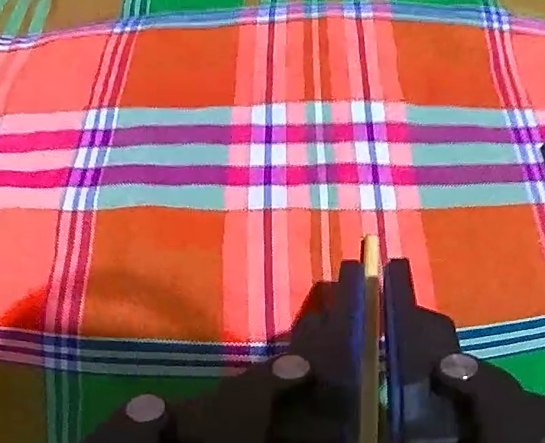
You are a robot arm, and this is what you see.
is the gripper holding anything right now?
yeah, it's got a thin tan stick between its fingers.
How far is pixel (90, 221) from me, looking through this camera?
14.7 cm.
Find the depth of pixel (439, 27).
17.9 cm.
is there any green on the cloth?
yes, there is
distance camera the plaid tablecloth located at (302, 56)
17.3 cm.
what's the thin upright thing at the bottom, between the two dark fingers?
a thin tan stick
